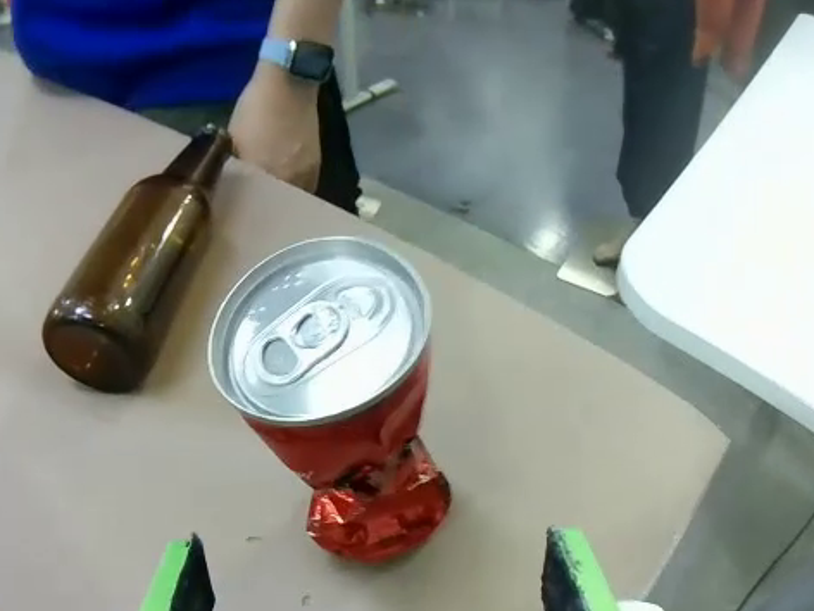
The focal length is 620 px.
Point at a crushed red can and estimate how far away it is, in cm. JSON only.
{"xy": [321, 333], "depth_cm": 14.3}
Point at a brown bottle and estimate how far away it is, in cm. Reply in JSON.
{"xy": [107, 321], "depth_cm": 25.5}
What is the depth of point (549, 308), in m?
1.575
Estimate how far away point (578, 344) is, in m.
0.298
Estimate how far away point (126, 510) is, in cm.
24.6
